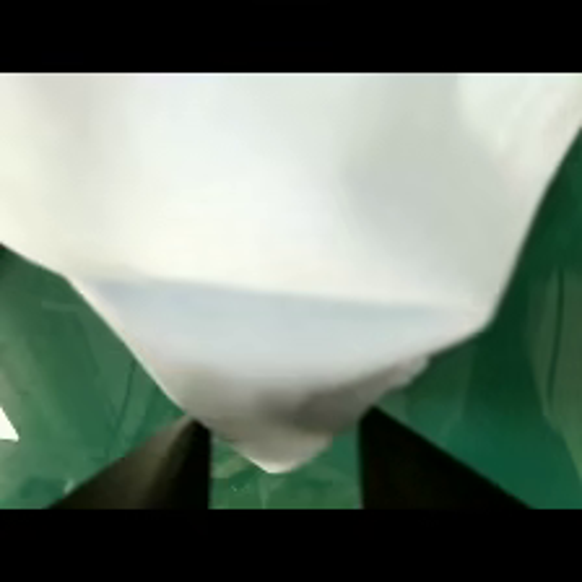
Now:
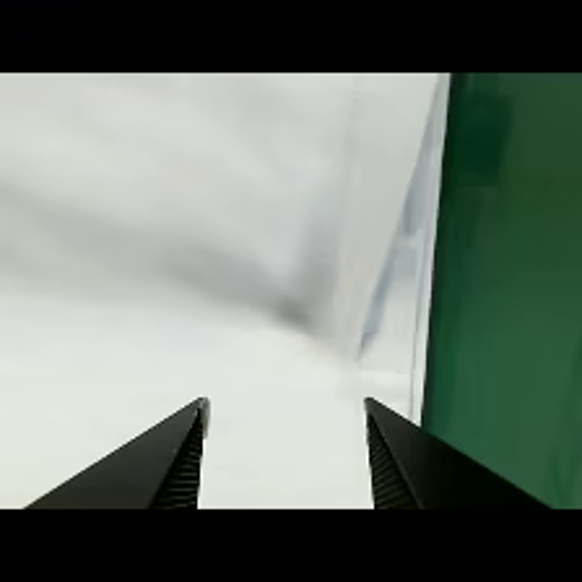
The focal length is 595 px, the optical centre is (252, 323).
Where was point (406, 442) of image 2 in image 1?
on the gripper
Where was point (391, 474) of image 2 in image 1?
on the gripper
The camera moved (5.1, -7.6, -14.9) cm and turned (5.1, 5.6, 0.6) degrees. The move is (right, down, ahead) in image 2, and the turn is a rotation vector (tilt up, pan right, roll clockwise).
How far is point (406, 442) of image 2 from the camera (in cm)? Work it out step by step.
Same point in image 1: it moves with the camera, so can't triangulate
Depth by eye ≈ 13.4 cm
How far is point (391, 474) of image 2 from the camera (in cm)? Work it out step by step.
Same point in image 1: it moves with the camera, so can't triangulate
Depth by eye ≈ 13.9 cm
